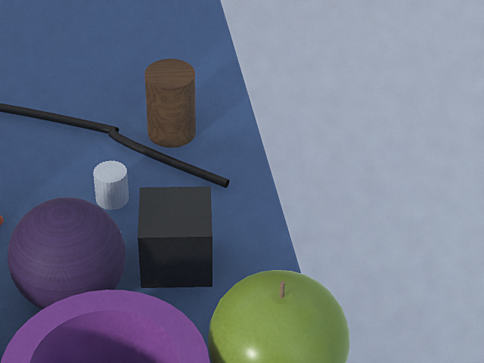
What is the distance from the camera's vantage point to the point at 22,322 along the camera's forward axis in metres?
0.611

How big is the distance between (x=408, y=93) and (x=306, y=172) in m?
0.351

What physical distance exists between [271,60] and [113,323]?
6.002ft

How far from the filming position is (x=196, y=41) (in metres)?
0.825

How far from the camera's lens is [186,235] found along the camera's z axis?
0.606 m

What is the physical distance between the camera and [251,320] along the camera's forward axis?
53.1 cm

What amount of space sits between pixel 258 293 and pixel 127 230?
15.4 centimetres

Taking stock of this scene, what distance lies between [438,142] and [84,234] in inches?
65.09

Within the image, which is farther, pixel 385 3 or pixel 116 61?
pixel 385 3

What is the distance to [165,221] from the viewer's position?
2.013 feet

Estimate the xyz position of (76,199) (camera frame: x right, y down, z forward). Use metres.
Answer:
(-0.094, 0.010, 0.600)

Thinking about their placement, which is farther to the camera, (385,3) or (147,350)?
(385,3)

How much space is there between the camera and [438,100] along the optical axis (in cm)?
225.7

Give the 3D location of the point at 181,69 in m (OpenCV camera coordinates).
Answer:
(-0.041, -0.076, 0.711)

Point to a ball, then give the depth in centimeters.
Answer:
(65, 251), 57.2 centimeters

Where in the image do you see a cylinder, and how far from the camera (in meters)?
(170, 102), 0.703 meters

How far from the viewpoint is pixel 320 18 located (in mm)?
2485

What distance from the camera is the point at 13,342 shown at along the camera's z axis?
538mm

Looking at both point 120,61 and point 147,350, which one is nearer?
point 147,350
